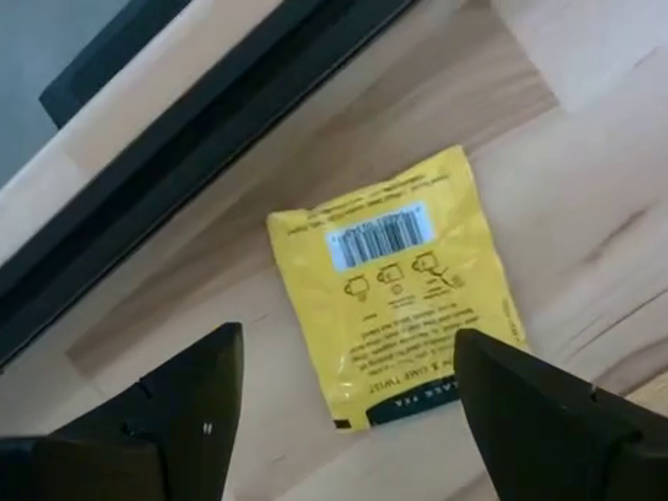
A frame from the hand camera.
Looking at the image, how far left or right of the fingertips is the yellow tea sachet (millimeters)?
Right 17 mm.
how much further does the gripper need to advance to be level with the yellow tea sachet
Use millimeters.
33 mm.
